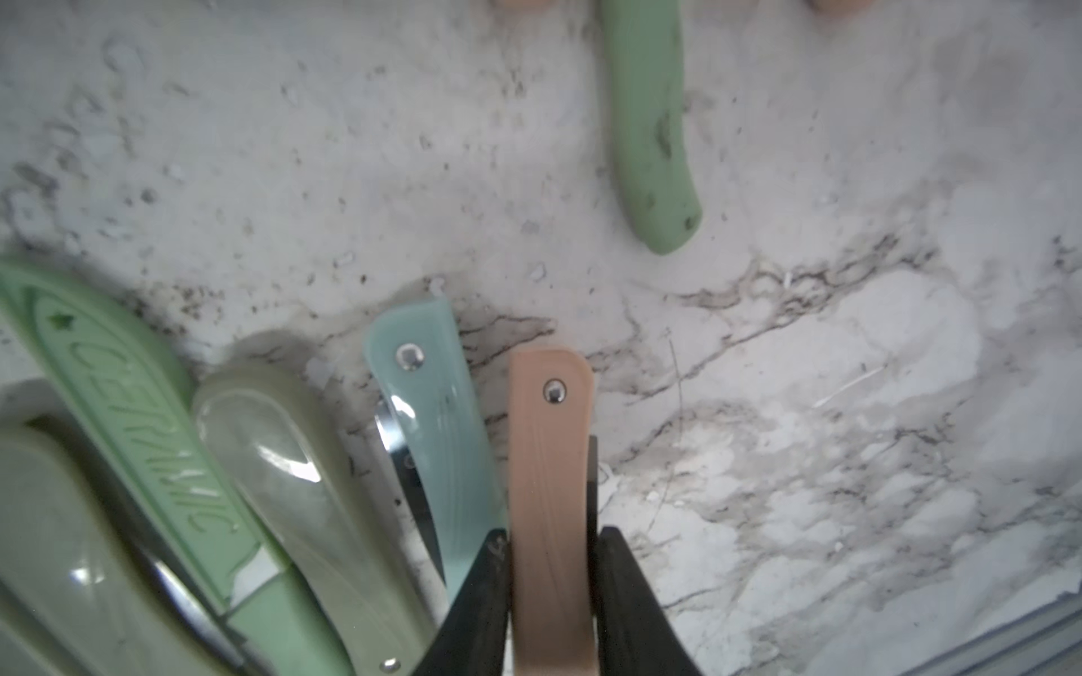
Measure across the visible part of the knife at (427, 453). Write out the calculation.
Actual size ≈ 2.5 cm
Opposite edges: (395, 463), (487, 437)
Size in pixels = √((487 - 395)² + (463 - 437)²) = 96 px
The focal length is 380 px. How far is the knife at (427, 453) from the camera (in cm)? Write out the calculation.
Distance from the camera = focal length × actual size / size in pixels = 380 × 2.5 / 96 = 9.9 cm
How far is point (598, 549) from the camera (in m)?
0.088
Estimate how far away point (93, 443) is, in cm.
8.2
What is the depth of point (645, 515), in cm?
12.9
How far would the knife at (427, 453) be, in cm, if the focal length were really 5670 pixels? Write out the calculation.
Distance from the camera = focal length × actual size / size in pixels = 5670 × 2.5 / 96 = 147.7 cm
